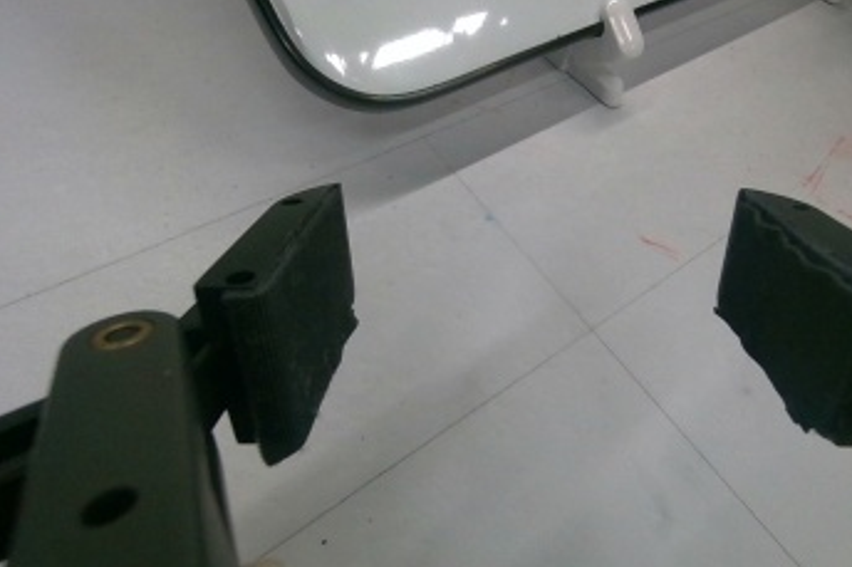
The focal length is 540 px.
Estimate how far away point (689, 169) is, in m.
0.20
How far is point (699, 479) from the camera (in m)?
0.14
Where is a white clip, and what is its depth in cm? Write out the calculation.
Pixel: (590, 60)
Edge pixels: (582, 83), (640, 30)
Apparent size = √((640 - 582)² + (83 - 30)²) = 79 px
Actual size ≈ 3.1 cm
Depth = focal length · actual size / apparent size = 540 · 3.1 / 79 = 21.2 cm
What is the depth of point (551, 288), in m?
0.17
